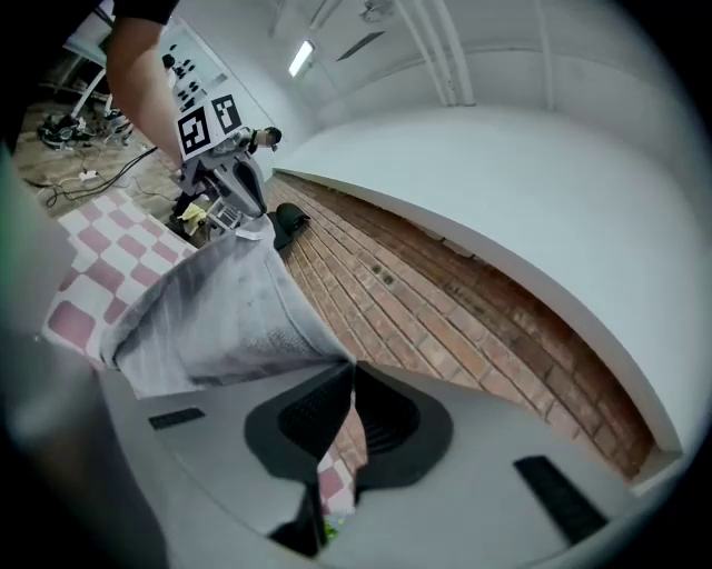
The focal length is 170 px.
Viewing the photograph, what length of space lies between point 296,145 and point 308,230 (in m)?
3.681

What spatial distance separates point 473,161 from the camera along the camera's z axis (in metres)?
0.506

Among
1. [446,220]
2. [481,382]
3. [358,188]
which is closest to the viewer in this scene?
[481,382]

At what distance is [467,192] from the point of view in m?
0.442

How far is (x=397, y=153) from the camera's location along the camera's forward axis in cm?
78.5

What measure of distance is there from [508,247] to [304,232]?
1032 mm

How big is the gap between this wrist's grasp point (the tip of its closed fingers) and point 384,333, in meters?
0.410

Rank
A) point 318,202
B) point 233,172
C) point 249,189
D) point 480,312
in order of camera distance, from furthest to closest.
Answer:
point 318,202 → point 480,312 → point 249,189 → point 233,172

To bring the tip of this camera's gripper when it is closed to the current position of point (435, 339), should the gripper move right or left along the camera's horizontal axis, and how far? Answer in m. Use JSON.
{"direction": "right", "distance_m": 0.216}

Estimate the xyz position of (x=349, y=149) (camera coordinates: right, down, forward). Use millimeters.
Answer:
(-71, -1102, 1196)

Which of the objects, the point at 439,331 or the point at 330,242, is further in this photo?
the point at 330,242

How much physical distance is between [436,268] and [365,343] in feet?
1.096

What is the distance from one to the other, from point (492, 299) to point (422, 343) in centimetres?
23.5

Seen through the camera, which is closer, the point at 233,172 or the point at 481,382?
the point at 233,172

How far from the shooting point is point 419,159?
661mm

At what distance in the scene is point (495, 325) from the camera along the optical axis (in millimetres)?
362

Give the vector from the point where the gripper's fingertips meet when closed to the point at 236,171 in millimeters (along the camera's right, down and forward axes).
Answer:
(-182, -223, 93)

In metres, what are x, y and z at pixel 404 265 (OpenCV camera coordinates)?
(0.164, -0.057, 0.585)

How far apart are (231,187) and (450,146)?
930 millimetres

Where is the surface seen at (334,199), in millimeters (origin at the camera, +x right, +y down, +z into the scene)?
(-167, -566, 1092)

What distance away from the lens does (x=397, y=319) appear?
0.497m

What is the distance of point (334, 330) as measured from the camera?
1.883 feet

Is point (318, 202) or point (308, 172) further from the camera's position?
point (308, 172)

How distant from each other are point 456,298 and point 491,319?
0.113m

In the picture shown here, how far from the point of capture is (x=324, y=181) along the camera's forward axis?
115.3cm

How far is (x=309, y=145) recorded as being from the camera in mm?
2381

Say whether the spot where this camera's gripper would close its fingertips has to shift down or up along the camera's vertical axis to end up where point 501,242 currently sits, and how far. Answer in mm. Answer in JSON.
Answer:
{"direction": "up", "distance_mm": 144}
